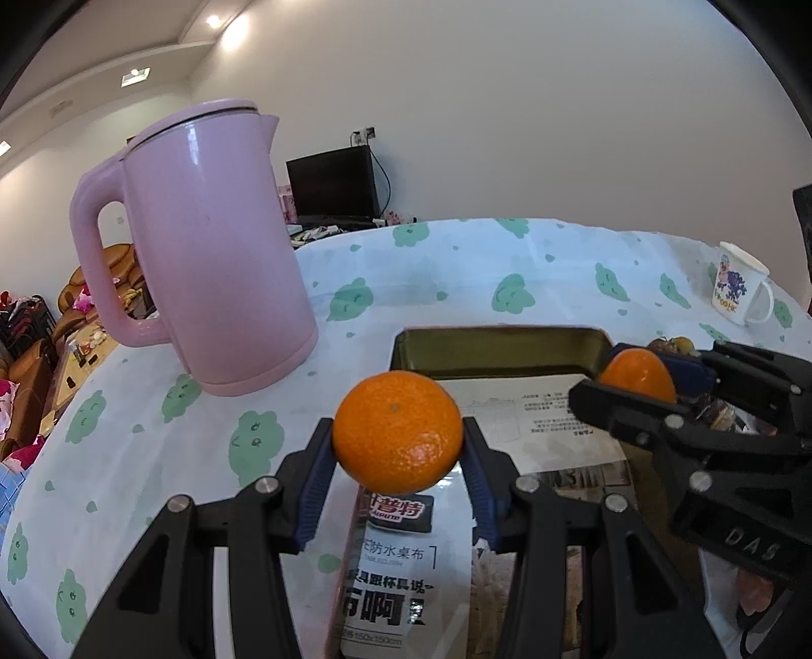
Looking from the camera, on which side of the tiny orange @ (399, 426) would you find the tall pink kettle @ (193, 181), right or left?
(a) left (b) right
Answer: (a)
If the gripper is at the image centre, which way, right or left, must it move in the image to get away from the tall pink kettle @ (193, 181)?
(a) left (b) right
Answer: (b)
